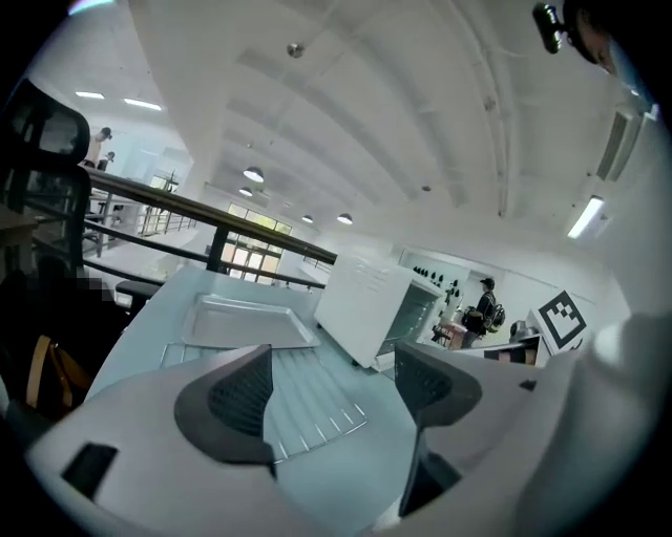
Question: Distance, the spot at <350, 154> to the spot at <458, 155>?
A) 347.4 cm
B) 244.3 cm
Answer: B)

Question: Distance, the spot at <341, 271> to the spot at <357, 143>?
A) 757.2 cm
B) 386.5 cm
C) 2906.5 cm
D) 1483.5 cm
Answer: B)

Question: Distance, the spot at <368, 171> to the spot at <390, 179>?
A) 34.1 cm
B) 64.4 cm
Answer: B)

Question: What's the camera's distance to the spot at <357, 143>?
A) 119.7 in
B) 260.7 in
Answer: A)

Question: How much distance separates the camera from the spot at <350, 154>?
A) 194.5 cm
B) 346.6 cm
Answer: B)

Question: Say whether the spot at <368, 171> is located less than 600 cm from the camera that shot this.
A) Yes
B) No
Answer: A)

